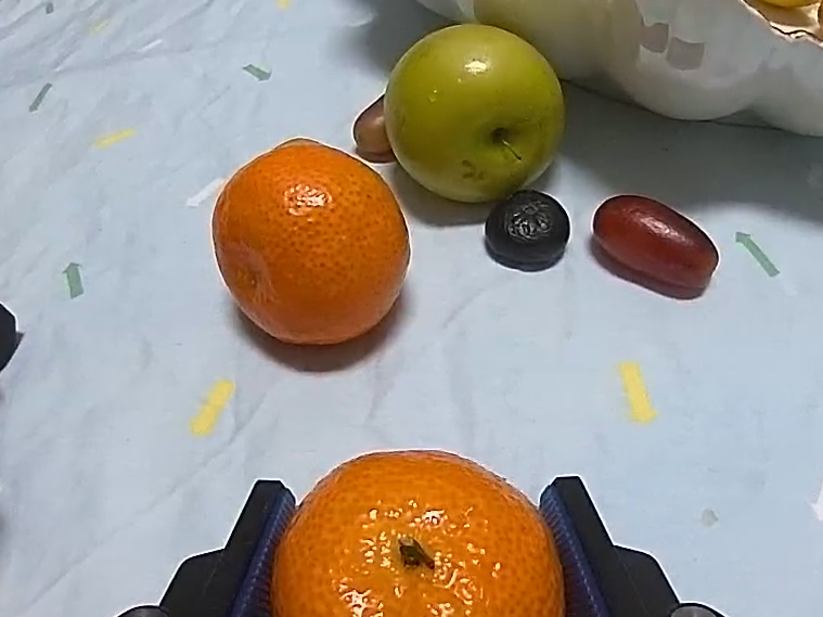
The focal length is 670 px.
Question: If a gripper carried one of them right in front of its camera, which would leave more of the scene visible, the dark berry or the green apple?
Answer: the dark berry

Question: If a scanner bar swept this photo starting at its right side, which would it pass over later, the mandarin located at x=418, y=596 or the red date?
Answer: the mandarin

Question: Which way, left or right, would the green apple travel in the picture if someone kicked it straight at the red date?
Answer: right

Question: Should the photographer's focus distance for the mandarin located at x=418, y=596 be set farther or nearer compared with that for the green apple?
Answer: nearer

